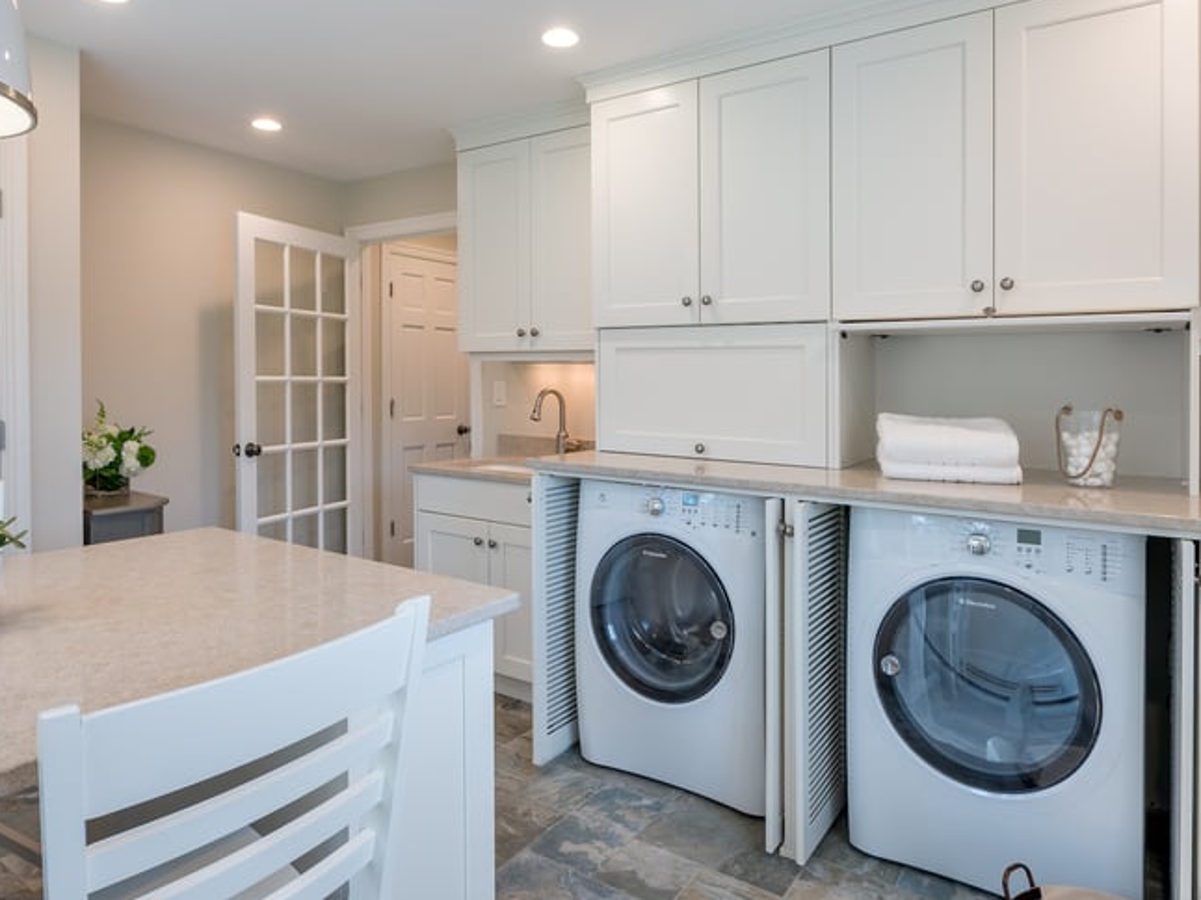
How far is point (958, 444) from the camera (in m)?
2.36
